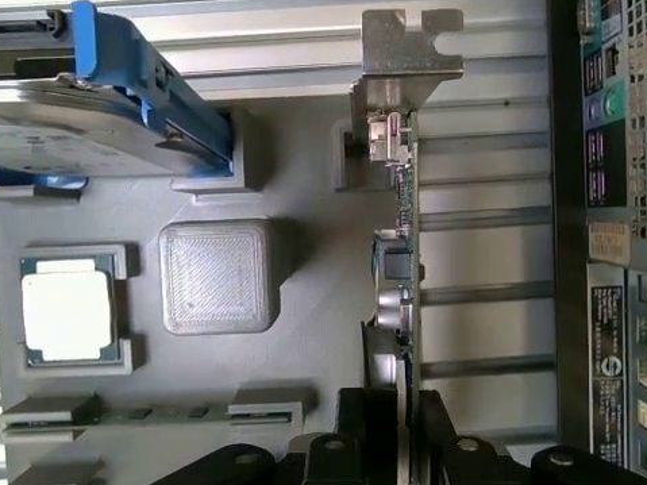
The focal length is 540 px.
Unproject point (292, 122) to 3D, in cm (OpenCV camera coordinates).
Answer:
(-1.5, -6.0, 27.0)

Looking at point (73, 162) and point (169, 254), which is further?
point (73, 162)

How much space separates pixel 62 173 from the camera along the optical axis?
251mm

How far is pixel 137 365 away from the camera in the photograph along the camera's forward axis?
27.8 centimetres

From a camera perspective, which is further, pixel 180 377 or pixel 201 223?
pixel 180 377

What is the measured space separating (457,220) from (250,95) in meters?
0.125

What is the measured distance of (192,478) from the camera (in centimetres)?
9.9

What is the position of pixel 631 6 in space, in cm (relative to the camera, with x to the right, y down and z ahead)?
(12.2, -9.4, 20.3)

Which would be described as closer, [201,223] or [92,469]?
[201,223]

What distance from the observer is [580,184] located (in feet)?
0.823

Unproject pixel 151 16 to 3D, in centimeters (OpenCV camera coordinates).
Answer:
(-8.8, -11.6, 27.7)

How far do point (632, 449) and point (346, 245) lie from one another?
174 mm

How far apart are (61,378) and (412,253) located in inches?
8.34

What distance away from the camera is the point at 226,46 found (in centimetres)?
27.6

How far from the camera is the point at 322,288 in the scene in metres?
0.275

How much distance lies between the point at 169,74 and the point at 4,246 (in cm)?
17.7

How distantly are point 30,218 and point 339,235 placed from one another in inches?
6.17

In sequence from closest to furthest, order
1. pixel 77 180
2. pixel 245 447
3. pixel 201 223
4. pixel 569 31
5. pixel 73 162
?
pixel 245 447 → pixel 201 223 → pixel 73 162 → pixel 569 31 → pixel 77 180

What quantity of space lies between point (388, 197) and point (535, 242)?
0.081m

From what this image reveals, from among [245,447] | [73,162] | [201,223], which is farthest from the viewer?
[73,162]

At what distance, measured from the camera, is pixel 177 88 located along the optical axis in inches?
6.44

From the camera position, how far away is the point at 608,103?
0.745 ft

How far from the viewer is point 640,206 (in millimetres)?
205
